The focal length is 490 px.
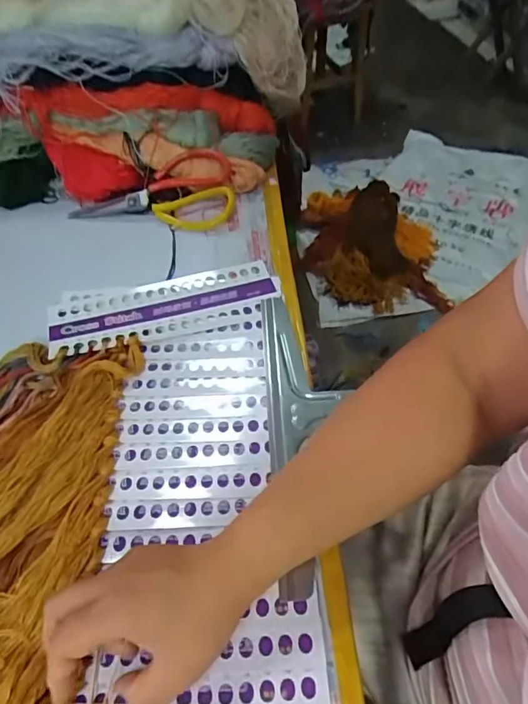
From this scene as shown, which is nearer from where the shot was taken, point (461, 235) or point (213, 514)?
point (213, 514)

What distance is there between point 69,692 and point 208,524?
5.35 inches

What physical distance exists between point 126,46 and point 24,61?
0.426 feet

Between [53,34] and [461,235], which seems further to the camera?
[461,235]

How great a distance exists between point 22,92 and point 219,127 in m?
0.25

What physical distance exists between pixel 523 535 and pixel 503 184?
1.60 m

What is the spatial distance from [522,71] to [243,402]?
211.9 centimetres

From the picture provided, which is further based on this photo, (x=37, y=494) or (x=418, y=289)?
(x=418, y=289)

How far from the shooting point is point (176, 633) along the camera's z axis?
29.5cm

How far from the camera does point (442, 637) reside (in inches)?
13.32

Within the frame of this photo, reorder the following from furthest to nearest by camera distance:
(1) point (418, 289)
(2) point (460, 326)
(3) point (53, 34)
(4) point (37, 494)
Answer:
1. (1) point (418, 289)
2. (3) point (53, 34)
3. (4) point (37, 494)
4. (2) point (460, 326)

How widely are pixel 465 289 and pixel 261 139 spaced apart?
88.3 cm

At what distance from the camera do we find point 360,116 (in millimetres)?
2154

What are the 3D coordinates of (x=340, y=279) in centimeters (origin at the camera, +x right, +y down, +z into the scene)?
(20.9, -19.7, 133.6)

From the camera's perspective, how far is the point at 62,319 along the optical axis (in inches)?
20.26

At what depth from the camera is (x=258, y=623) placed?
0.34m

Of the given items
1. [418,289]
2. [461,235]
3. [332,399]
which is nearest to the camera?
[332,399]

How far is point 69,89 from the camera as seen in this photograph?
62.5 cm

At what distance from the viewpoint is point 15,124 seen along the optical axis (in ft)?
2.05

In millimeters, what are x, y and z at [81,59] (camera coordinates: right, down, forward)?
(-230, -370, 619)

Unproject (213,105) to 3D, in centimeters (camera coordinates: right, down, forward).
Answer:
(-6.8, -32.9, 65.6)

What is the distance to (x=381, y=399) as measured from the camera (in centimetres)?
33.8

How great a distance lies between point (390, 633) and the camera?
0.42 metres
